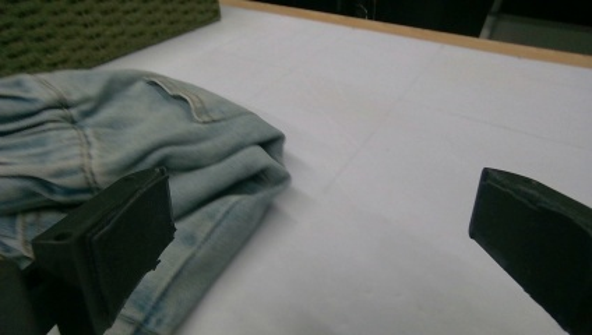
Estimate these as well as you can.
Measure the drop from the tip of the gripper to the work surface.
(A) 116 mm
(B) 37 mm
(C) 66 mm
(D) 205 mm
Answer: C
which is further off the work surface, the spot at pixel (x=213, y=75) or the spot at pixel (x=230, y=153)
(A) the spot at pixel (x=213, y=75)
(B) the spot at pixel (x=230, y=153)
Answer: B
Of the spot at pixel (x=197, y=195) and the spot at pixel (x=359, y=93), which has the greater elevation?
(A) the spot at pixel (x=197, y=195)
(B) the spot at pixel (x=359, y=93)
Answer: A
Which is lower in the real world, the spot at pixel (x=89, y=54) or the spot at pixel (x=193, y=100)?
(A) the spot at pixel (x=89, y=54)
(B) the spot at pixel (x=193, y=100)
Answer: A
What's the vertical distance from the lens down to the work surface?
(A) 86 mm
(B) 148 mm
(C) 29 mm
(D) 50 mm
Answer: B
